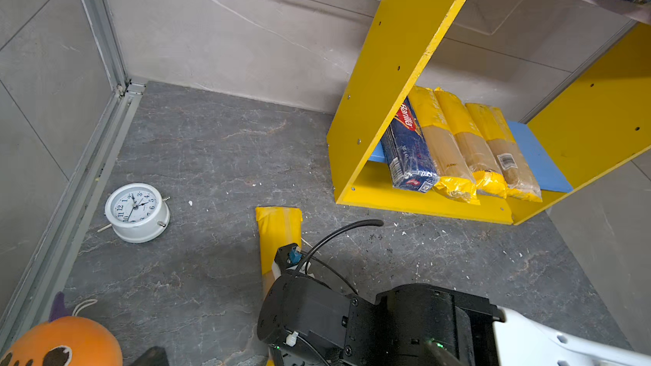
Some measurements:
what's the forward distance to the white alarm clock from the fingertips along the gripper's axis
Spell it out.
thirty-two centimetres

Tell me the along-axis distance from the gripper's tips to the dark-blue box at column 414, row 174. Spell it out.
thirty-three centimetres

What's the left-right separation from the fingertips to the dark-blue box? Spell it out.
right by nineteen centimetres

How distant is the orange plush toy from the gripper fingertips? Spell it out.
twenty-nine centimetres

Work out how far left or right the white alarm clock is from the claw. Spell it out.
left by twenty-five centimetres

